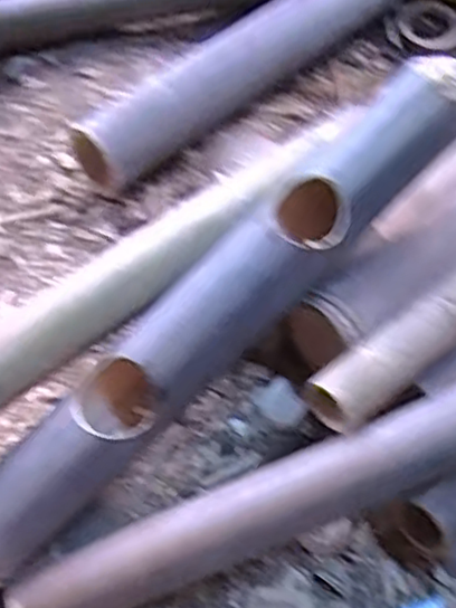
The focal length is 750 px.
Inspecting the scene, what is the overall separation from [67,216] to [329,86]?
0.382 metres

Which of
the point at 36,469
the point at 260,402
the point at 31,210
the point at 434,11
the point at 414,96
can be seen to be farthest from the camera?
the point at 434,11

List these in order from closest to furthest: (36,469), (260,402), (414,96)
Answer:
(36,469)
(414,96)
(260,402)

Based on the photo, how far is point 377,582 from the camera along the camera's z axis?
0.614 m

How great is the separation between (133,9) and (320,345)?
562 mm

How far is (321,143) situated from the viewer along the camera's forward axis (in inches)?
27.03

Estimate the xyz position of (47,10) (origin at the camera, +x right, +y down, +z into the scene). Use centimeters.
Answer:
(-22.2, -35.9, 95.7)

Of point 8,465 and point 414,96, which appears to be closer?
point 8,465

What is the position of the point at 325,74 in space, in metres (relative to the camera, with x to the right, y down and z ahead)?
(0.125, -0.293, 0.993)

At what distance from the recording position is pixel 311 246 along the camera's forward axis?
2.005ft

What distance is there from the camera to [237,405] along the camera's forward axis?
70.0cm

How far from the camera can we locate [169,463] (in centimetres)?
67.7

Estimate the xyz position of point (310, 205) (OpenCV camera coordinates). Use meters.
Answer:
(0.066, -0.079, 0.619)

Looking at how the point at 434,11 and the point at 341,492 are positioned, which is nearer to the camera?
the point at 341,492

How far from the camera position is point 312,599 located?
1.994ft

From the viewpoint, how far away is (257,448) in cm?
67.7

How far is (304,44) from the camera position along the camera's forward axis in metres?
0.938

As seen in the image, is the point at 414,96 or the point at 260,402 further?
the point at 260,402

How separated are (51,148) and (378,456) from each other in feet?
1.813

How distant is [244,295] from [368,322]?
0.106 m

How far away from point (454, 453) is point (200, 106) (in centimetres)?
48.5

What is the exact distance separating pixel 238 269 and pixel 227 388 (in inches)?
5.74

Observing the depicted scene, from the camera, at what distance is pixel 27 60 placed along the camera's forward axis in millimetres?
956
